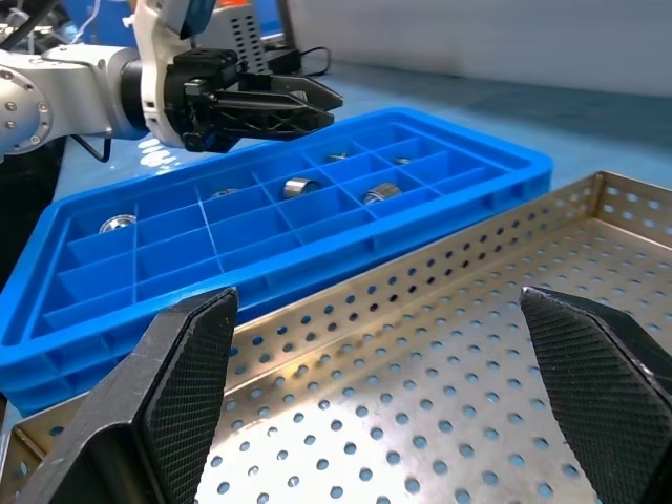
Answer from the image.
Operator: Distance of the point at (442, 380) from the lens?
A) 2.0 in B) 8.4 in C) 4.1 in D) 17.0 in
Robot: B
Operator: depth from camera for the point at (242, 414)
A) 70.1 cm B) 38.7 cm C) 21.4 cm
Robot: C
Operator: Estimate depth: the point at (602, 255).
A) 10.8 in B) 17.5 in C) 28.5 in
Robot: A
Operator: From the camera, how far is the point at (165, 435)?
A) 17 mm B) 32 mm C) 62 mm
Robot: C
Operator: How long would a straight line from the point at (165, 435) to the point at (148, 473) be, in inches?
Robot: 0.2 in.
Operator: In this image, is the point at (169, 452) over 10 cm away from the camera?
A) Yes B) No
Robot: B
